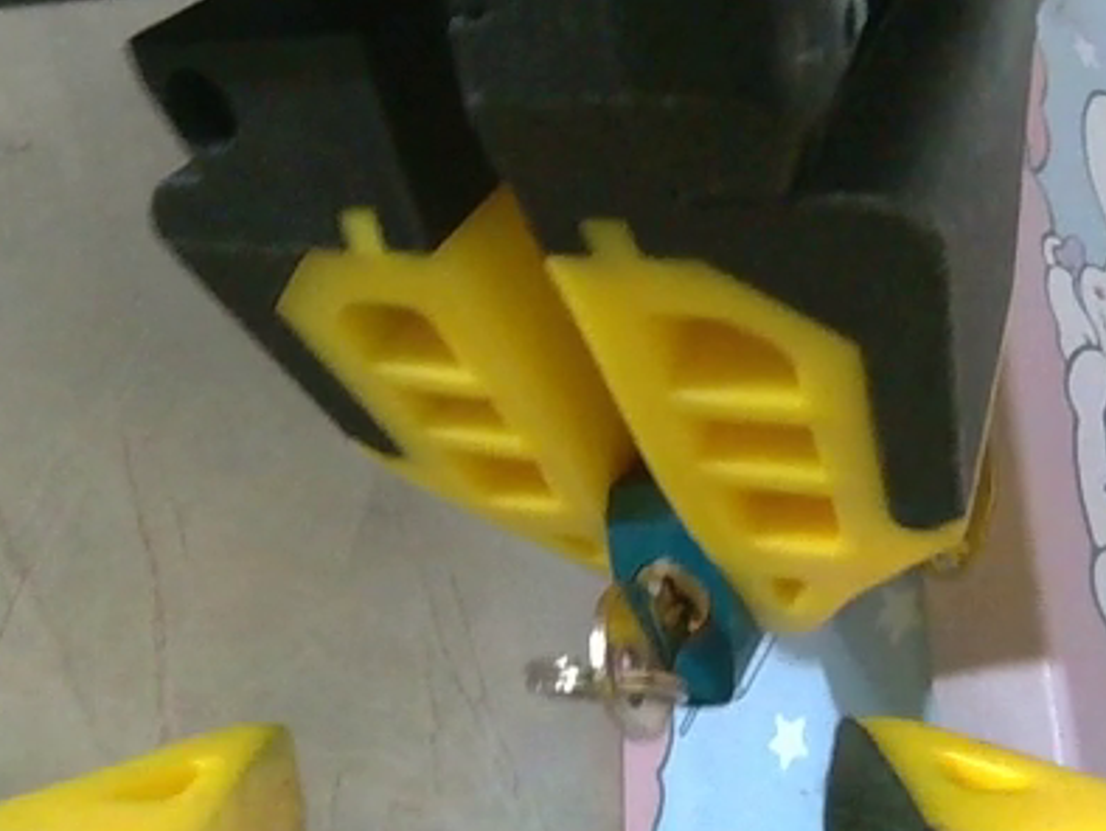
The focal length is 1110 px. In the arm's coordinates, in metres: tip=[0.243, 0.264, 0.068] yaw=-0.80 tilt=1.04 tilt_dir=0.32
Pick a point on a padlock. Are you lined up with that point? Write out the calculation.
Padlock: at (666, 588)
Where the gripper would land, going straight down: (284, 810)
Error right in the picture ≈ 0.013 m
Error up in the picture ≈ 0.018 m
Picture right, in the arm's axes = (cos(yaw), sin(yaw)) = (cos(-0.80), sin(-0.80)) = (0.697, -0.717)
Picture up, in the arm's axes = (-sin(yaw), cos(yaw)) = (0.717, 0.697)
Move = error right × picture right + error up × picture up = 0.013 × (0.697, -0.717) + 0.018 × (0.717, 0.697) = (0.022, 0.003) m
New position = tip + move = (0.243, 0.264) + (0.022, 0.003) = (0.265, 0.267) m
Distance to move = √(0.022² + 0.003²) = 0.022 m
Lined up (within 0.02 m)? 0.022 ≥ 0.02, so no
